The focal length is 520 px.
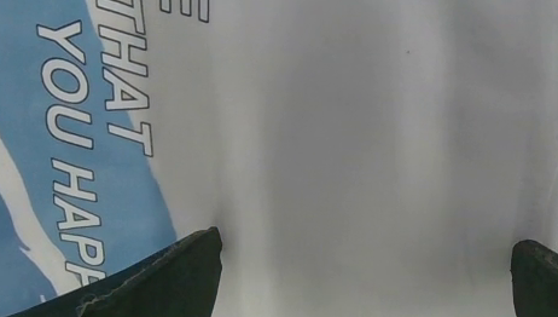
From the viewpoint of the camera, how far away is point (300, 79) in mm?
140

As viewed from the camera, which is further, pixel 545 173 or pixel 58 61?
pixel 58 61

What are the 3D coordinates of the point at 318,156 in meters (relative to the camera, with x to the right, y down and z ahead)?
(0.011, 0.000, 0.145)

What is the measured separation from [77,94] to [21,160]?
0.091ft

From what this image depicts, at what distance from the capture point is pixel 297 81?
0.141 meters

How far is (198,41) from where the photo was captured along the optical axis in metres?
0.143

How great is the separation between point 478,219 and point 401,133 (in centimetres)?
3.4

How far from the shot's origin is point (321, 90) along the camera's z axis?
5.50 inches

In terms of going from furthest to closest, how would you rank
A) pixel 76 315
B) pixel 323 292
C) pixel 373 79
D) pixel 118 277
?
pixel 323 292 > pixel 373 79 > pixel 118 277 > pixel 76 315

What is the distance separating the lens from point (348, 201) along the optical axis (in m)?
0.147

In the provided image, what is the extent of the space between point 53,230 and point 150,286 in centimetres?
7.3

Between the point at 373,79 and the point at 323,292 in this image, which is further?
the point at 323,292

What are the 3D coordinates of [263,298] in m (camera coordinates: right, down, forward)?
(-0.004, 0.043, 0.163)

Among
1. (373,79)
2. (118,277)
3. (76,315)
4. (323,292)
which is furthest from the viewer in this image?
(323,292)

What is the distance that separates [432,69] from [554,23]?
0.032m

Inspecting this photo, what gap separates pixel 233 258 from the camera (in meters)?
0.161

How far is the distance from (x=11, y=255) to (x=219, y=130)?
8.1 centimetres

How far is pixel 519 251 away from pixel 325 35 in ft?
0.254

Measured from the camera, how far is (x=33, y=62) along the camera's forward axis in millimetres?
155

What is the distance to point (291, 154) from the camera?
0.147 meters

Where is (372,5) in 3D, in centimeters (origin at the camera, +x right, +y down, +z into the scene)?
(2.4, -3.8, 13.1)

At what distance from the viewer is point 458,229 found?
14.3cm
